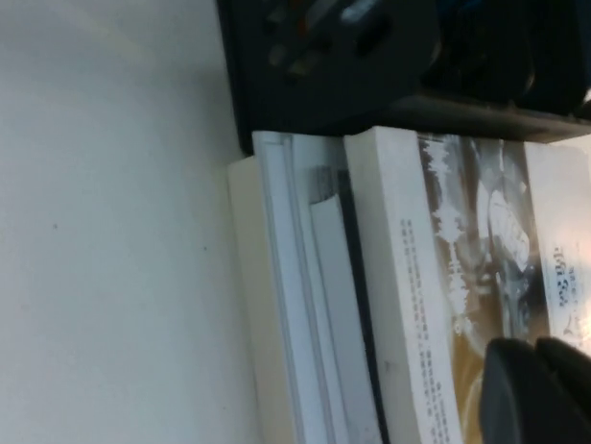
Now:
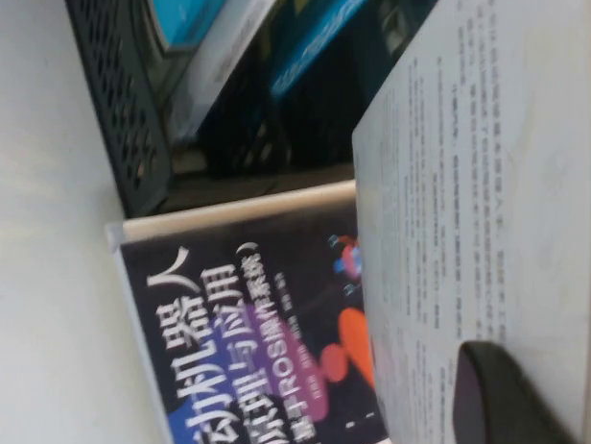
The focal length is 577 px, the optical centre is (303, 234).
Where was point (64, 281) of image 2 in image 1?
[159, 213]
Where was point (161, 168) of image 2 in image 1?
[416, 50]
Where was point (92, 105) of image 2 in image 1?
out of view
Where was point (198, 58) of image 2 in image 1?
out of view
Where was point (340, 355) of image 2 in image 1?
hidden
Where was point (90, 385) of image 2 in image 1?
[187, 398]
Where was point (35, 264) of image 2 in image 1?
[118, 176]
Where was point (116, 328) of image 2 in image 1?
[226, 304]
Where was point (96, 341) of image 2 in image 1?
[198, 323]
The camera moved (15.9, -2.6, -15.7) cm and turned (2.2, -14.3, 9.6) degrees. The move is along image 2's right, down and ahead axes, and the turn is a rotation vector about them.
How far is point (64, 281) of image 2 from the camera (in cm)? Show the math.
Same point in image 1: (159, 213)
Lens distortion: small
With the camera's turn undone = (159, 213) rotated by (-2.2, 14.3, -9.6) degrees = (306, 247)
Shift in x = 306 − 64 = 242 px
Pixels from centre = 306 − 303 = 3 px
Depth = (focal length × move right − pixels from centre × move ahead) / shift = (577 × 15.9 − 3 × (-15.7)) / 242 = (9174.3 − (-47.1)) / 242 = 9221.4 / 242 = 38.1 cm
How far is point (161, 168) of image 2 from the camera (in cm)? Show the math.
Same point in image 1: (416, 50)
Lens distortion: small
With the camera's turn undone = (416, 50) rotated by (-2.2, 14.3, -9.6) degrees = (539, 31)
Shift in x = 539 − 161 = 378 px
Pixels from centre = 539 − 303 = 236 px
Depth = (focal length × move right − pixels from centre × move ahead) / shift = (577 × 15.9 − 236 × (-15.7)) / 378 = (9174.3 − (-3705.2)) / 378 = 12879.5 / 378 = 34.1 cm
